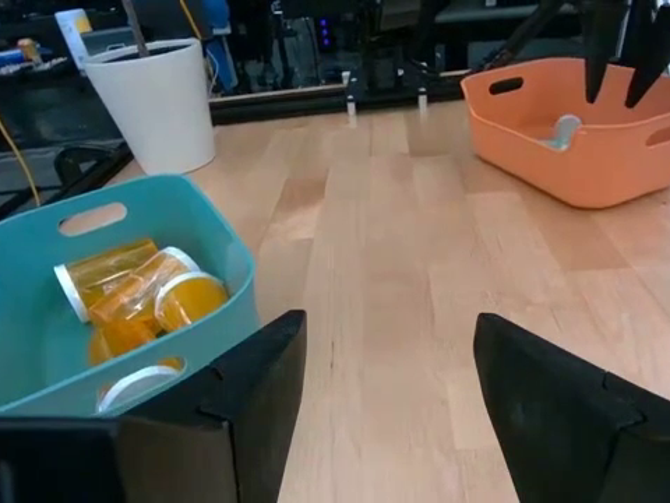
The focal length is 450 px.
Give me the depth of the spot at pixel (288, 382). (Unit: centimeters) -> Around 8.9 cm.
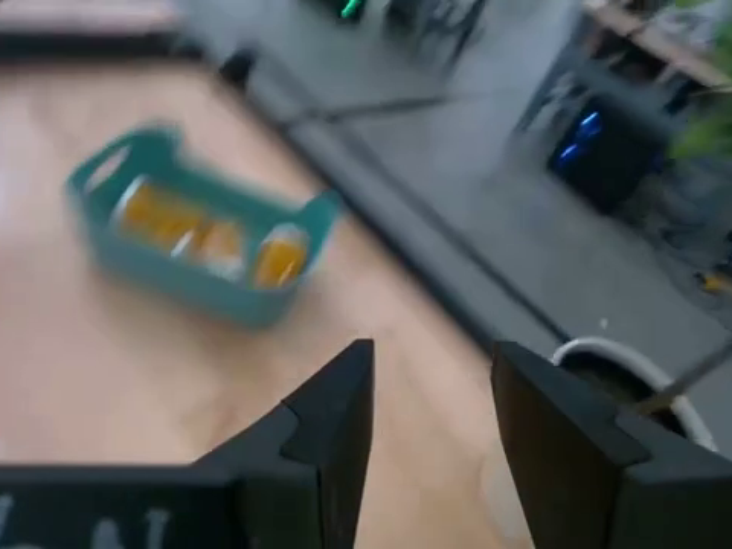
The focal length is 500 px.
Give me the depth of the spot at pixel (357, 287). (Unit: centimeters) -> Around 51.7 cm.
